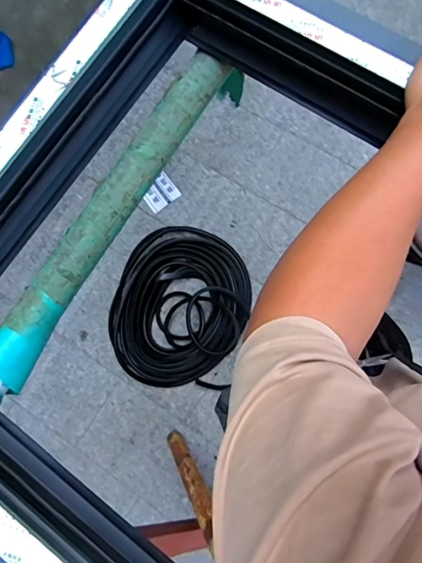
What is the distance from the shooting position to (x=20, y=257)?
5.182 feet

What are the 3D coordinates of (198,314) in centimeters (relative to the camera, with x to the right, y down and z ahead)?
(-4.6, 11.9, 146.6)

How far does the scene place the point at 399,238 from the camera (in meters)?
0.31

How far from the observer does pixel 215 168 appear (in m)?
1.60

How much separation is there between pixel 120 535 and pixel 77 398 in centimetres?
116.7

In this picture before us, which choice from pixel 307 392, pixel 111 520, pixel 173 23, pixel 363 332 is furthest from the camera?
pixel 173 23

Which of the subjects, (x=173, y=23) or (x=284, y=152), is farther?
(x=284, y=152)

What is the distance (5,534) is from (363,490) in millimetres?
336

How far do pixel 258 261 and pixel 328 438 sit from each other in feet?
4.40

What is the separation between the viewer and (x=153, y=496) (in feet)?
4.62

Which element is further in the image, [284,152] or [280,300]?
[284,152]

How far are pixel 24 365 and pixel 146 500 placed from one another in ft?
3.76

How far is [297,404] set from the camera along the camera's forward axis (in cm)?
22.1

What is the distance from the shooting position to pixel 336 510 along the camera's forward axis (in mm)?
168

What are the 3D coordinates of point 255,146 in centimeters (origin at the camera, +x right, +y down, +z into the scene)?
(17.6, -53.8, 160.3)

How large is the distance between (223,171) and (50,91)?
1.21 meters

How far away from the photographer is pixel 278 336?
27.5 cm

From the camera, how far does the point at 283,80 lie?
0.48 metres

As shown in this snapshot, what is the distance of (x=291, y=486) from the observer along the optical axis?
176 mm

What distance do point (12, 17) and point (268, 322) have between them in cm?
203.8

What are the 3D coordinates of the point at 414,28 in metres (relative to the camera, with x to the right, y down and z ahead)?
(0.841, -1.045, 1.649)

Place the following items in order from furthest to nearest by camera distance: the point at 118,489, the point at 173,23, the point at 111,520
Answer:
1. the point at 118,489
2. the point at 173,23
3. the point at 111,520

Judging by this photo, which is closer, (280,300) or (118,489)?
(280,300)
